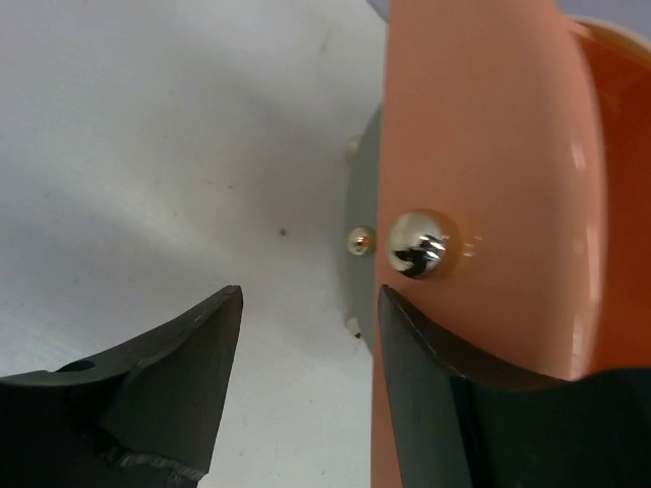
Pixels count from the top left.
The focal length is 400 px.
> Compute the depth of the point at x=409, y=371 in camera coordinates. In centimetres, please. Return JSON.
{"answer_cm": 9.6}
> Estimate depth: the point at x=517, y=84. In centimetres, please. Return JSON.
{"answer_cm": 10.2}
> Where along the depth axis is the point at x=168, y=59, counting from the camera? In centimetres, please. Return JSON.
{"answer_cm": 28.0}
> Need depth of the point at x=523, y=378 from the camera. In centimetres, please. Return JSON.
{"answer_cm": 6.8}
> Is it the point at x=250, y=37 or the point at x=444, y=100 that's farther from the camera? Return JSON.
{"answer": "point at x=250, y=37"}
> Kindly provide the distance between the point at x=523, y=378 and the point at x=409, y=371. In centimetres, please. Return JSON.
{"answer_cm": 3.2}
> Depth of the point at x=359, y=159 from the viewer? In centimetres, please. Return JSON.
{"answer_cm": 34.5}
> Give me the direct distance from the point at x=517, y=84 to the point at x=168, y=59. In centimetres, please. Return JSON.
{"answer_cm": 25.7}
